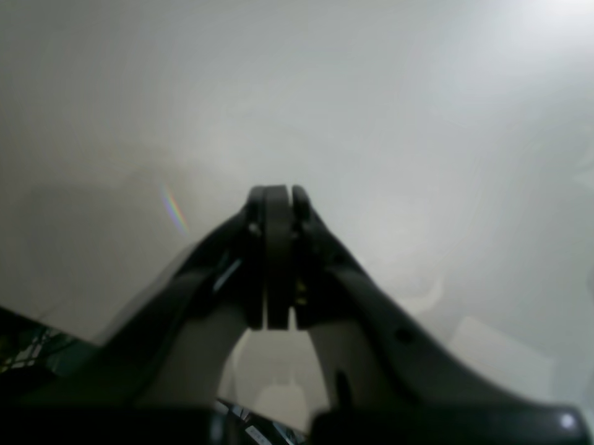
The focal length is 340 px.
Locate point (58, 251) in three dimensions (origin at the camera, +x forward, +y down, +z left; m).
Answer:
(0.152, 0.014, 0.113)

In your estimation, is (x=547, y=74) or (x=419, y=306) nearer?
(x=419, y=306)

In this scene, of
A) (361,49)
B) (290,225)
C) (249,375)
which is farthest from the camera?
(361,49)

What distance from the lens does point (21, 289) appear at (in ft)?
0.479

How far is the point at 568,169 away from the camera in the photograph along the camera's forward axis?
0.181 meters

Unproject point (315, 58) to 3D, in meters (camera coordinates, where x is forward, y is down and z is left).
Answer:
(0.188, -0.091, -0.010)

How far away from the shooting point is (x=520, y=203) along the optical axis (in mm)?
175

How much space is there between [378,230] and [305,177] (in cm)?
4.4

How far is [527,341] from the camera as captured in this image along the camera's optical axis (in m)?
0.157

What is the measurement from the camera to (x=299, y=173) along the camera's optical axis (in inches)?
6.70

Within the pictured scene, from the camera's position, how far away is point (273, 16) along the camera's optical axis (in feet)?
0.635

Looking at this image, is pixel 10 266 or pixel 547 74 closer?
pixel 10 266

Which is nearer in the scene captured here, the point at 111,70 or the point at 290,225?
the point at 290,225

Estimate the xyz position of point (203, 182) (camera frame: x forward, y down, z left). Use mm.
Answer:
(165, -20, 47)

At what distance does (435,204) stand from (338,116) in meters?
0.067

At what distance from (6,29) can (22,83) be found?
0.040 m

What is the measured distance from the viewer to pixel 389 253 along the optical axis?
163 mm

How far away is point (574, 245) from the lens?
0.171 m

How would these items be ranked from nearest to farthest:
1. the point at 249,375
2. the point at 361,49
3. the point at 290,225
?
1. the point at 290,225
2. the point at 249,375
3. the point at 361,49

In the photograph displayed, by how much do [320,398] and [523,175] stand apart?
149 mm

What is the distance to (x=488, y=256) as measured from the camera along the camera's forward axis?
0.166 m

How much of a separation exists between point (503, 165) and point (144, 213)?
0.600 ft

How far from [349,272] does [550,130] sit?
17.4 cm
